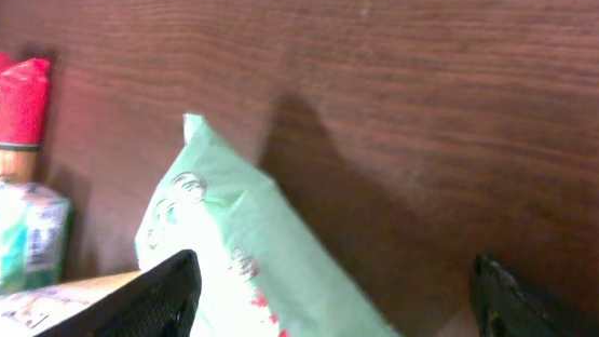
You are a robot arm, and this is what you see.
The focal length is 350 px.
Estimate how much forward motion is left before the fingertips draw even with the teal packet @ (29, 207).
Only counting the approach direction, the teal packet @ (29, 207) is forward of the fingertip plane by 4.4 inches.
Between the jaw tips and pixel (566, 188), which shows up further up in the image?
Pixel (566, 188) is further up in the image.
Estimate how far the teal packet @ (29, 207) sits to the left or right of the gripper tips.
The lateral move that lines the hand up with the teal packet @ (29, 207) is 7.8 inches to the left.
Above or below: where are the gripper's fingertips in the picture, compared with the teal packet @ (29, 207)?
The gripper's fingertips appear below the teal packet @ (29, 207) in the picture.
